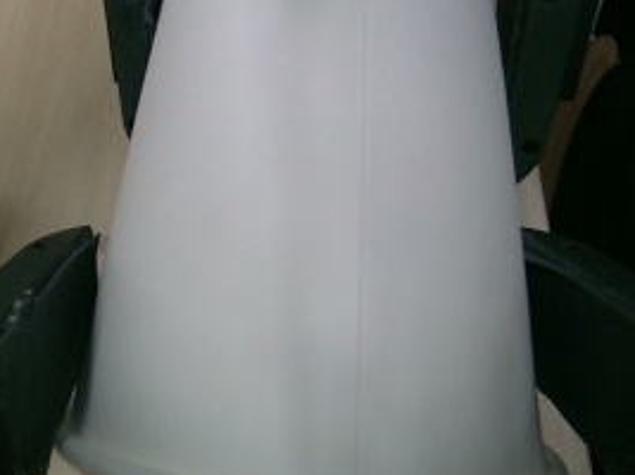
Who is nearer to the camera, point (350, 378) or point (82, 260)? Use a full sentence.
Between point (350, 378) and point (82, 260), the one closer to the camera is point (350, 378).
Looking at this photo, what's the depth of point (60, 150)? In inches, please. Roughly is fine. Use a full sentence.
The camera's distance to point (60, 150) comes out to 8 inches.
I want to know how far point (610, 435) is from point (82, 260). In inches, please. Roughly is fine. Use a full sentence.
The segment joining point (610, 435) and point (82, 260) has a length of 3 inches.
how far away is point (274, 8) from the camera in this shot
In inches, please. Roughly is fine. Use a full sentence.
The depth of point (274, 8) is 3 inches.
Let me check the distance from point (274, 8) to point (60, 150). In inches, please. Roughly is fine. Use a full sentence.
distance from point (274, 8) to point (60, 150) is roughly 6 inches
